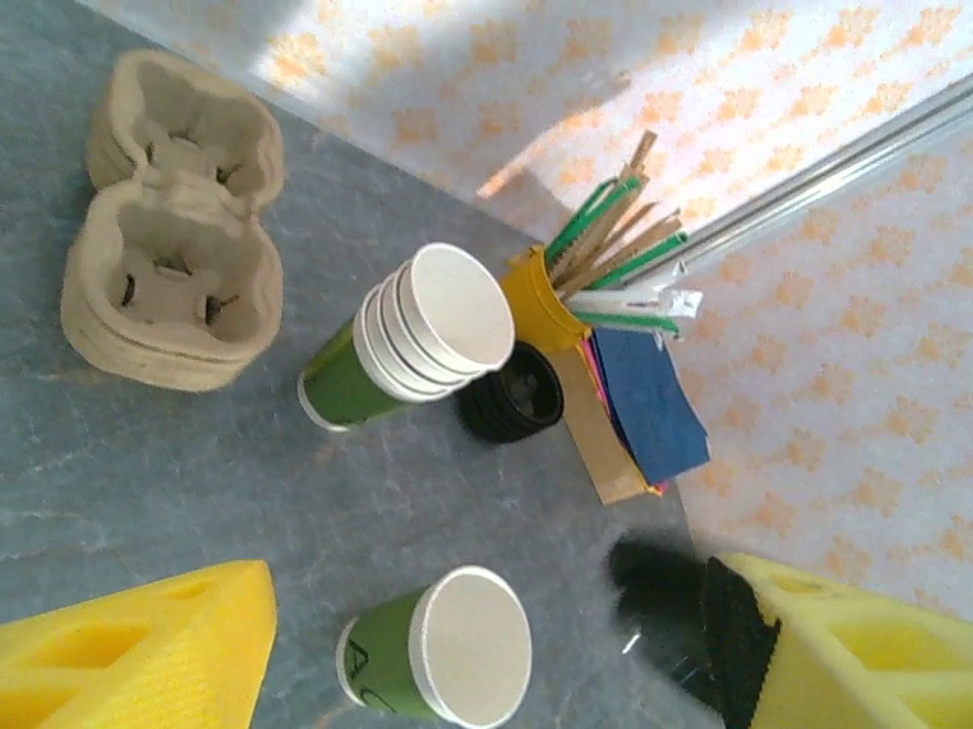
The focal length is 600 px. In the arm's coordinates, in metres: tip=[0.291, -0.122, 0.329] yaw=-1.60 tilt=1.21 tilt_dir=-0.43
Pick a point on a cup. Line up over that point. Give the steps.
Cup: at (444, 652)
Where the gripper would land: (9, 703)
Error right in the picture ≈ 0.203 m
Error up in the picture ≈ 0.035 m
Picture right, in the arm's axes = (cos(yaw), sin(yaw)) = (cos(-1.60), sin(-1.60)) = (-0.029, -1.000)
Picture up, in the arm's axes = (-sin(yaw), cos(yaw)) = (1.000, -0.029)
Move = error right * picture right + error up * picture up = 0.203 * (-0.029, -1.000) + 0.035 * (1.000, -0.029) = (0.029, -0.204) m
Target = tip + move = (0.291, -0.122) + (0.029, -0.204) = (0.320, -0.326) m
Length of the move = sqrt(0.029^2 + (-0.204)^2) = 0.206 m
Lined up already (within 0.02 m)? 0.206 >= 0.02, so no
